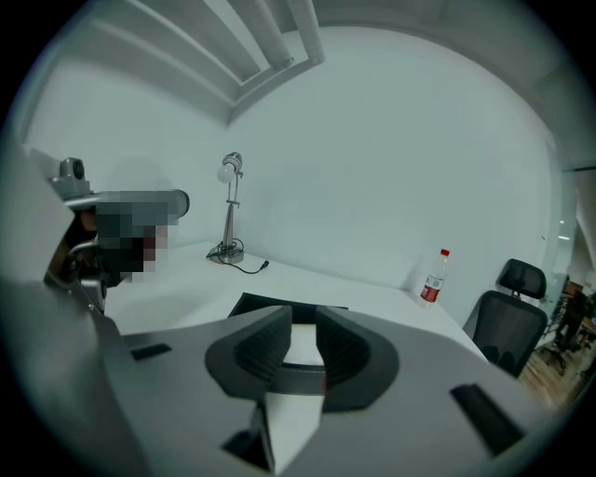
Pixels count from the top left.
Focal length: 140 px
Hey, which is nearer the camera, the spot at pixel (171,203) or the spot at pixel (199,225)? spot at pixel (171,203)
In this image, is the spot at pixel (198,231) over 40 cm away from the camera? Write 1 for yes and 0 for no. 1
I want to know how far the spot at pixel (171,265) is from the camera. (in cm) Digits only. 42.7
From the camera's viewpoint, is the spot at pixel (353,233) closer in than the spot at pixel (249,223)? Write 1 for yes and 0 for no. 1
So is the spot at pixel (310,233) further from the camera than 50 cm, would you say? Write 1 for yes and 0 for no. 1
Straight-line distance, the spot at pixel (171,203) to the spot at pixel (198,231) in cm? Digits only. 78.5
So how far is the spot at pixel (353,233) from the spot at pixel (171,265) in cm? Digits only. 74.7
